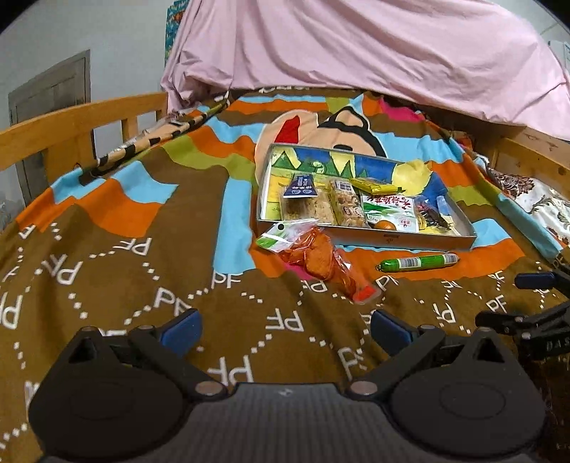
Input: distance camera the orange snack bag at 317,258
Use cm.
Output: 28.7 cm.
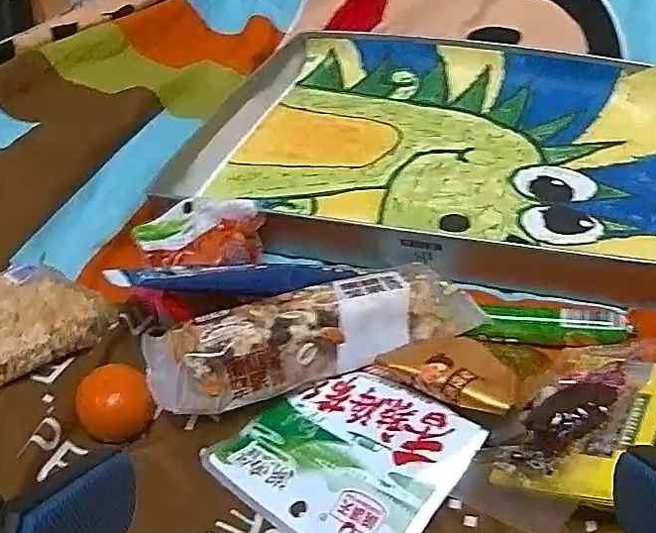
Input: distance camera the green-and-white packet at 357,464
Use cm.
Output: 27.7 cm.
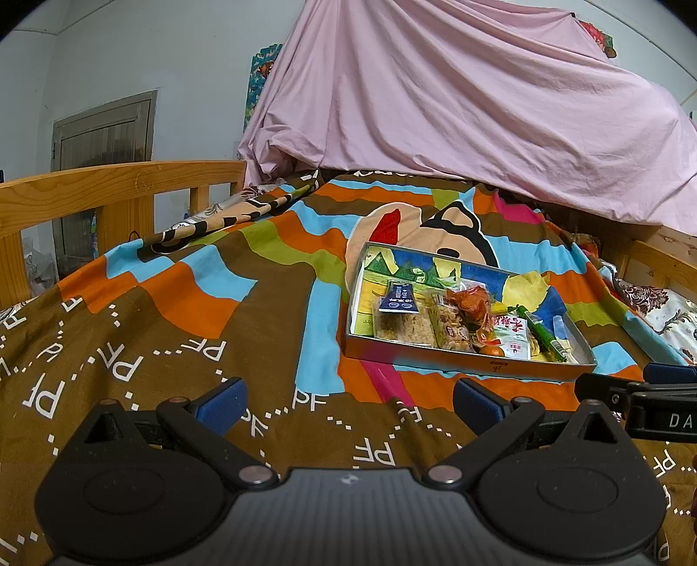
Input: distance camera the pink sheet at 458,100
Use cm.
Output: 72.7 cm.
